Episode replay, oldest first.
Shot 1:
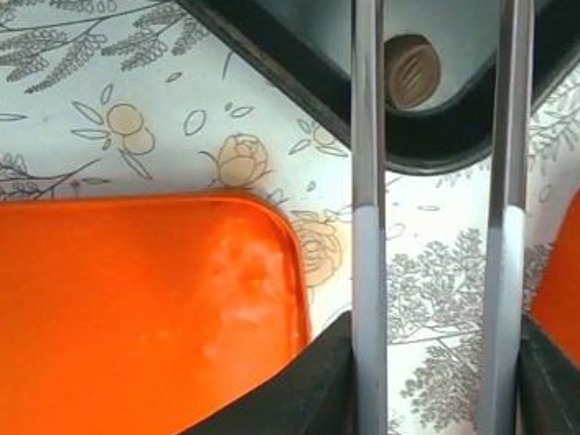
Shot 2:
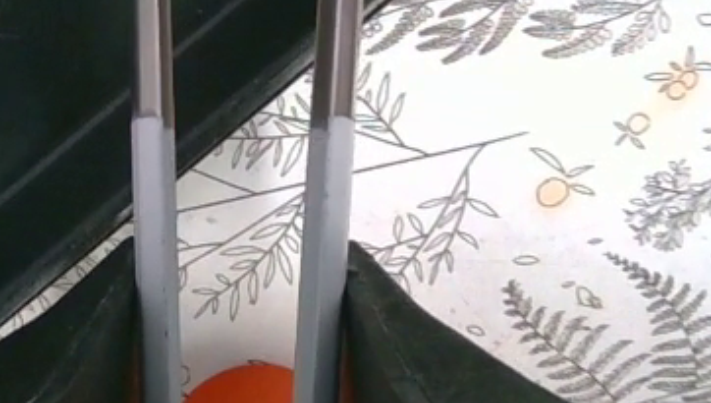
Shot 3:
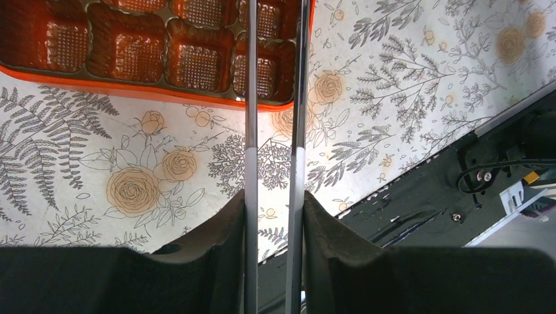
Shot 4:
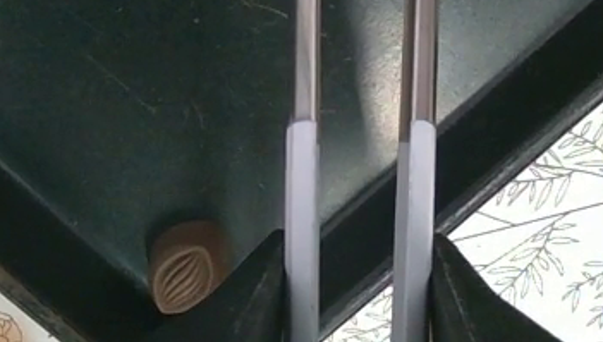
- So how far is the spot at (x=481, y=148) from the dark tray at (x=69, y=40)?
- 113 mm.
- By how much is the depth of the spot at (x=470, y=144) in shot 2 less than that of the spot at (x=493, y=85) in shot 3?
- 96 mm.
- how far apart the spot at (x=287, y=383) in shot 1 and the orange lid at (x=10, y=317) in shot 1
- 180 mm.
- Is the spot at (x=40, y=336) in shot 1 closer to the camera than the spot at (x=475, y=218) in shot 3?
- Yep.
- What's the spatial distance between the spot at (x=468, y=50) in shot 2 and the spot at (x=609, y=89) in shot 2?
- 40 mm.
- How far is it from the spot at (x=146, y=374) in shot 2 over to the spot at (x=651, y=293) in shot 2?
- 165 mm.
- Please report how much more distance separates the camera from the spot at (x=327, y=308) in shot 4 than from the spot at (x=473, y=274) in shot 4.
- 82 mm.
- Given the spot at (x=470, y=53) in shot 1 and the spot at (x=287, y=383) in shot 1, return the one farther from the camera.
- The spot at (x=470, y=53) in shot 1.
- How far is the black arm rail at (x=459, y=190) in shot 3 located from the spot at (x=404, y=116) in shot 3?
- 111 mm.
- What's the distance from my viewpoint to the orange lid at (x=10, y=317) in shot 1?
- 260 mm.
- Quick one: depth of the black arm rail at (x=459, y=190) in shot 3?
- 312 mm.
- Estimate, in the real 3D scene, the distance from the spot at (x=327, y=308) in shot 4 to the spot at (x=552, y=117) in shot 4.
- 78 mm.
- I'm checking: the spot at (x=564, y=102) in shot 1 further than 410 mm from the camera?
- Nope.
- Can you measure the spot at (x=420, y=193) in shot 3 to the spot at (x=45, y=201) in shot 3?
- 341 mm.
